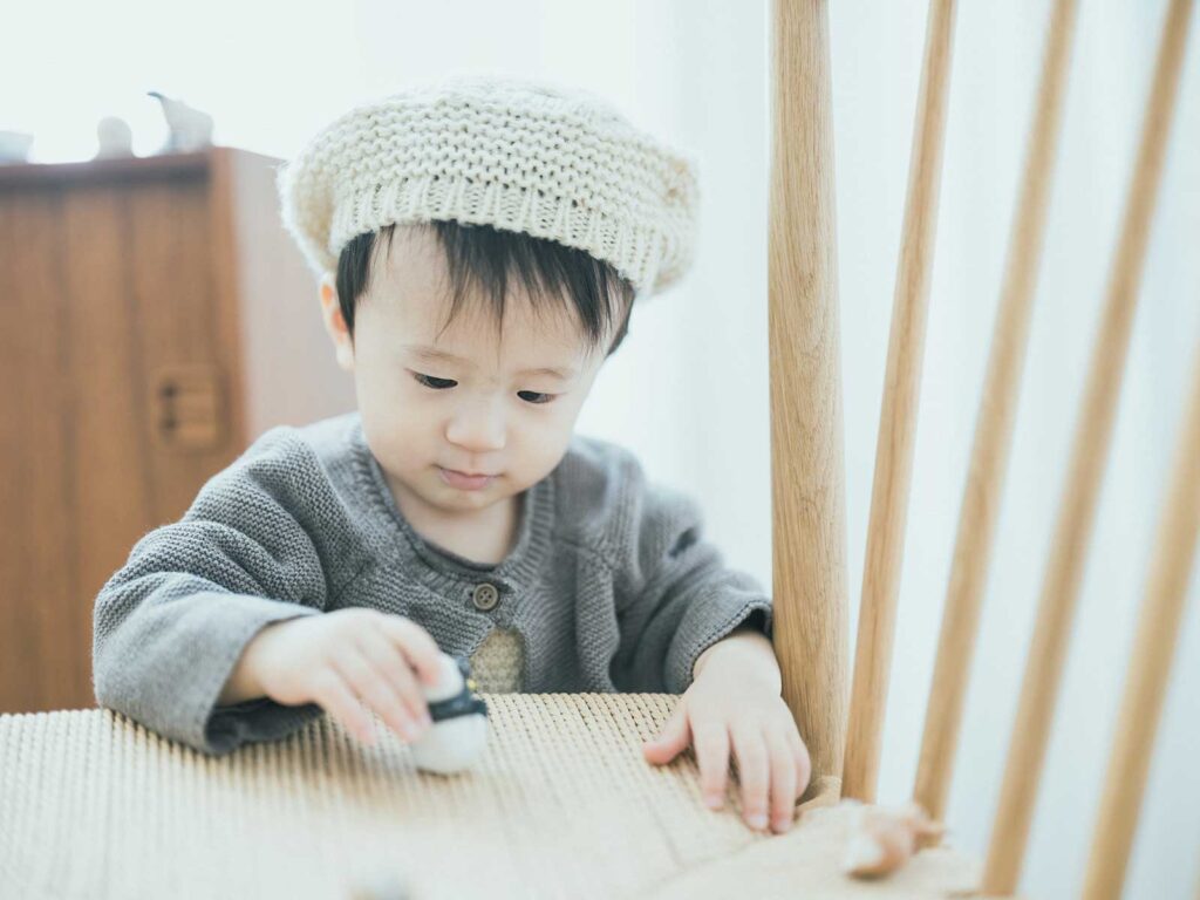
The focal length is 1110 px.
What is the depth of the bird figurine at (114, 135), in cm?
107.7
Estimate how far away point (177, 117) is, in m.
1.08
